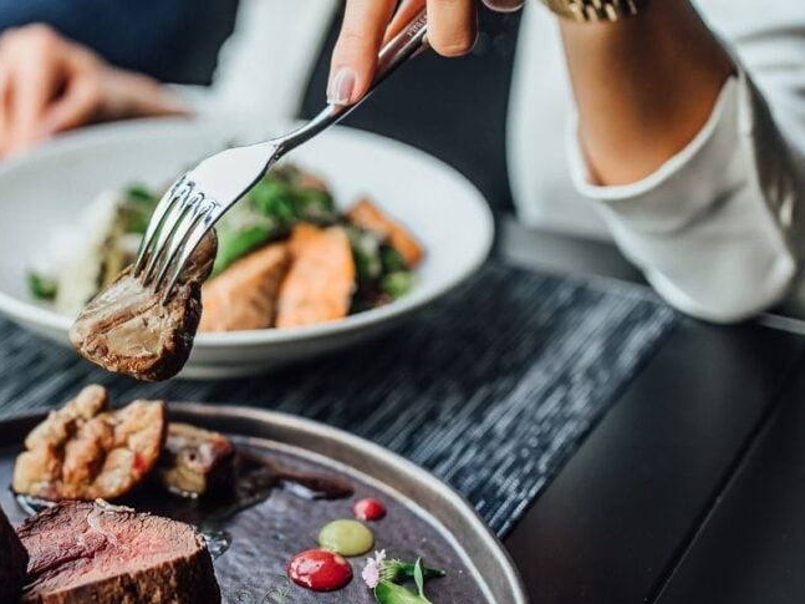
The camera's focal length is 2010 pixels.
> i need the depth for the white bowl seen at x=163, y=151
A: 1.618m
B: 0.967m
B
